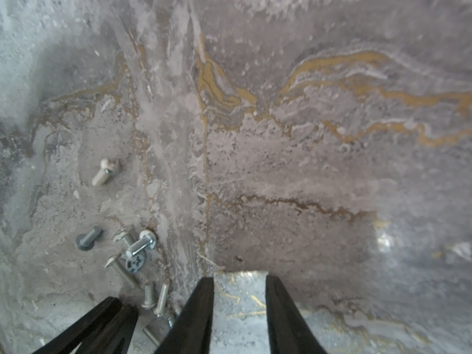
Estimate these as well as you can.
### I'm teleoperating. How do I nudge the gripper in its own frame to get to the small silvery screw at 149,304?
A: 6.0 cm right, 4.0 cm up, 1.7 cm forward B: 6.0 cm right, 4.0 cm down, 1.7 cm forward C: 6.0 cm left, 4.0 cm down, 1.7 cm forward D: 6.0 cm left, 4.0 cm up, 1.7 cm forward
C

